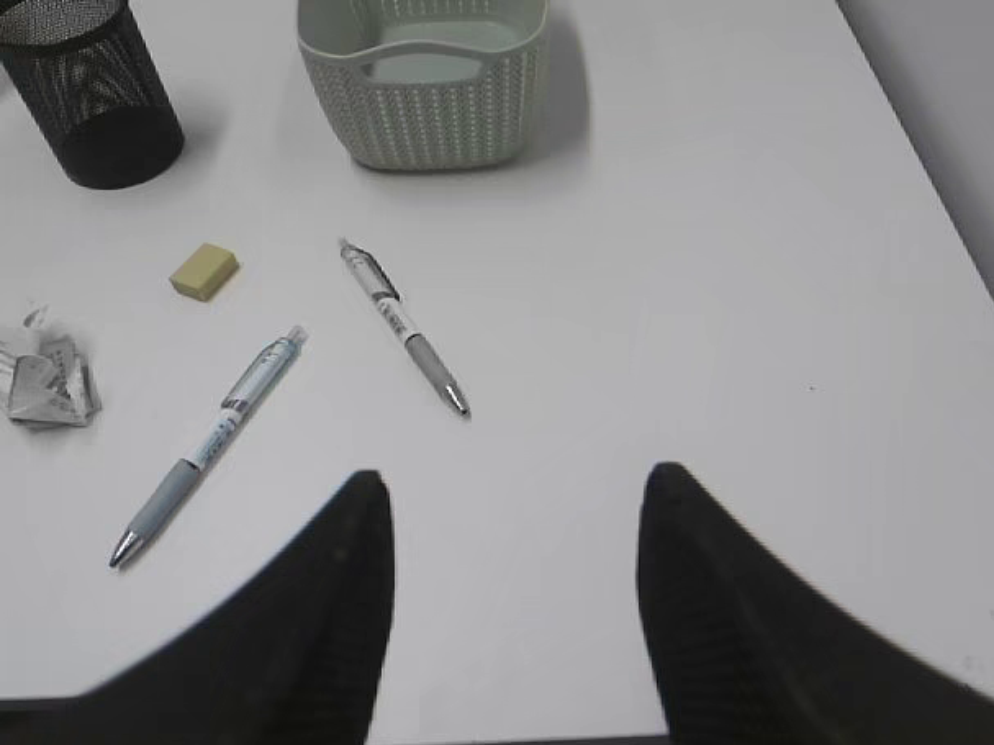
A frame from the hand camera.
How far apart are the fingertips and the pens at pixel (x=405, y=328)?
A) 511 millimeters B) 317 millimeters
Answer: B)
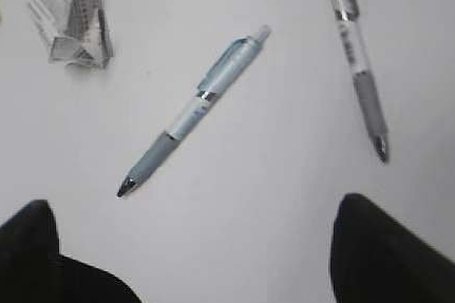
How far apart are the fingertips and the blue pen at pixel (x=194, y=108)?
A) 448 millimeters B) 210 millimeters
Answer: B)
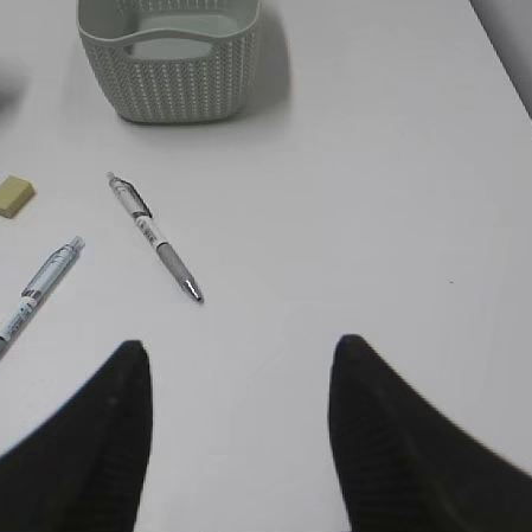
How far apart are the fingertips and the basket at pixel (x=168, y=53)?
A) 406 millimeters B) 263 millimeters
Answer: A)
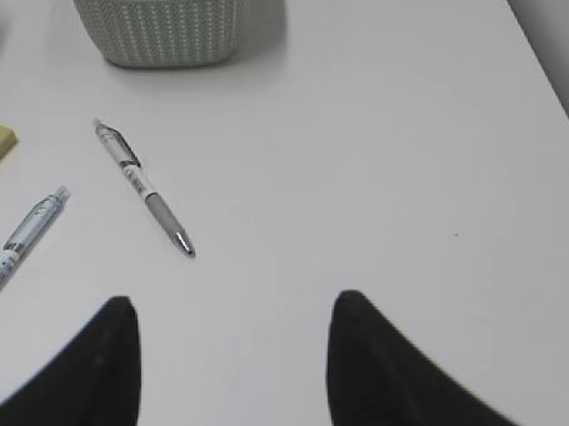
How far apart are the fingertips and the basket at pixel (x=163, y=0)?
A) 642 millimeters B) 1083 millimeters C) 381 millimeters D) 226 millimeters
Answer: C)
